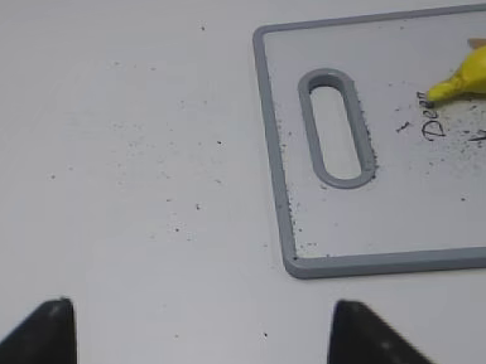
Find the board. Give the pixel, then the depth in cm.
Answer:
[375, 240], 37.9 cm

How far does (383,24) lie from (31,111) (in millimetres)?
282

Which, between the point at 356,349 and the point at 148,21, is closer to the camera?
the point at 356,349

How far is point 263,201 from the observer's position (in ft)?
1.323

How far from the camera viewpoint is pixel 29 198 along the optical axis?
409 millimetres

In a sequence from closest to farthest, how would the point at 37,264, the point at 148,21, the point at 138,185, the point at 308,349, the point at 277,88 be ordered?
the point at 308,349, the point at 37,264, the point at 138,185, the point at 277,88, the point at 148,21

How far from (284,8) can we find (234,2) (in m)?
0.044

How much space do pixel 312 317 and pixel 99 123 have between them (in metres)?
0.210

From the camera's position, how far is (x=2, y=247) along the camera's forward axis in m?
0.385

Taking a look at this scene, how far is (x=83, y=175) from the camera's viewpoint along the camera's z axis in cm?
42.0

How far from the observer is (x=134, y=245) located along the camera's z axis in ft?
1.261

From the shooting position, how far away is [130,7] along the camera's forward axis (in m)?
0.534

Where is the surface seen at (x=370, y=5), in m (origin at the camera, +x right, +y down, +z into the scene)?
(0.104, -0.145, 0.522)

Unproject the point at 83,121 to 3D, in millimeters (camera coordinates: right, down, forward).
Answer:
(-118, -45, 451)

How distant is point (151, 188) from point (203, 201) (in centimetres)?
3.7

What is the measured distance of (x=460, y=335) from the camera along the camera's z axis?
1.136ft

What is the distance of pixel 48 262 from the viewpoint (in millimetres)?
378

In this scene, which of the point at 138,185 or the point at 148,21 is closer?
the point at 138,185
